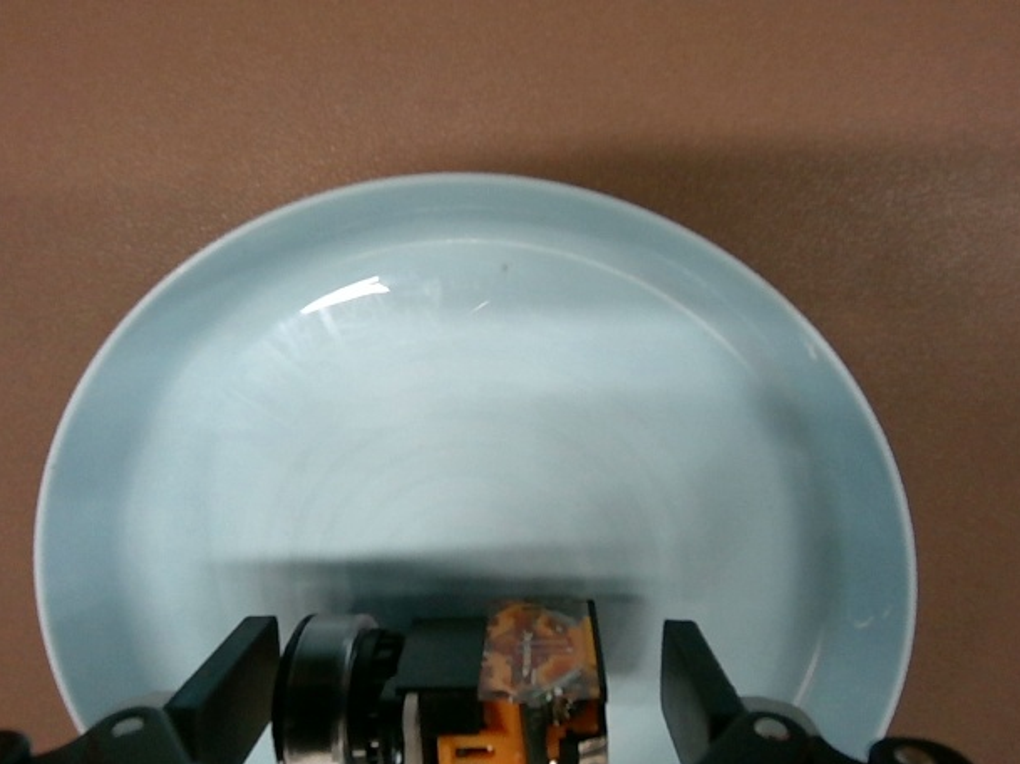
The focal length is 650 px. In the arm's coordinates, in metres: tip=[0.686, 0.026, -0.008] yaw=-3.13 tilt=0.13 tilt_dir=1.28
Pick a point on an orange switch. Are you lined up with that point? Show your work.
Orange switch: pixel (506, 748)
Where the gripper would land: (470, 655)
Gap right in the picture ≈ 0.011 m
Gap up in the picture ≈ 0.012 m (as if seen from straight overhead; perspective puts the point's pixel below the landing spot)
Picture right, in the arm's axes = (cos(yaw), sin(yaw)) = (cos(-3.13), sin(-3.13)) = (-1.000, -0.012)
Picture up, in the arm's axes = (-sin(yaw), cos(yaw)) = (0.012, -1.000)
Move = gap right * picture right + gap up * picture up = 0.011 * (-1.000, -0.012) + 0.012 * (0.012, -1.000) = (-0.011, -0.012) m
New position = tip + move = (0.686, 0.026) + (-0.011, -0.012) = (0.675, 0.014) m
Distance to move = sqrt((-0.011)^2 + (-0.012)^2) = 0.016 m
Lined up (within 0.02 m)? 0.016 < 0.02, so yes
